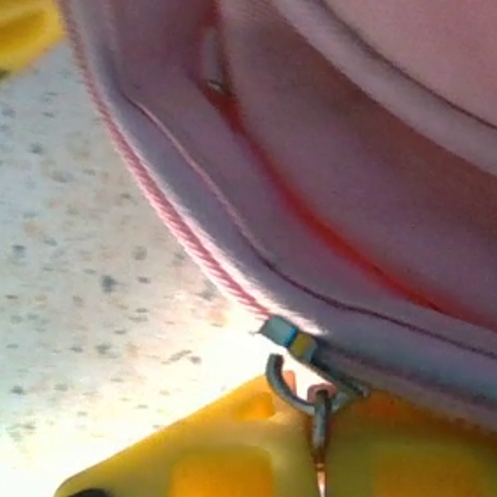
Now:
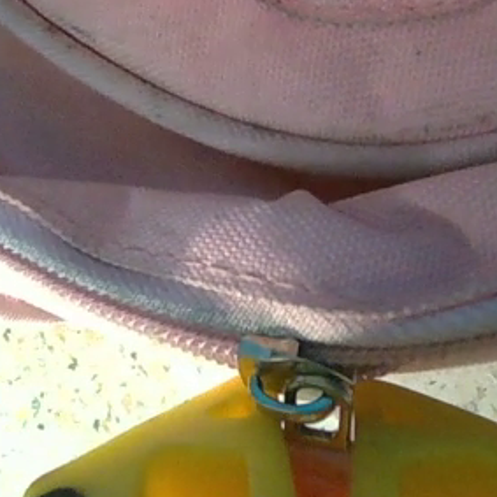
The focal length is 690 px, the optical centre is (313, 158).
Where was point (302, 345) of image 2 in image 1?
moved
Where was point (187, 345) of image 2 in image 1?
moved
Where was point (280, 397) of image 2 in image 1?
on the gripper
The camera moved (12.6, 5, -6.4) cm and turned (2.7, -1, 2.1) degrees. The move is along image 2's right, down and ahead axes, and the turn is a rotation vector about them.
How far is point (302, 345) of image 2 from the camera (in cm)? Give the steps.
In image 1: it moved, so can't triangulate
Estimated depth ≈ 7.7 cm
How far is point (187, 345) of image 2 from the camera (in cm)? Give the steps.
In image 1: it moved, so can't triangulate
Estimated depth ≈ 8.2 cm
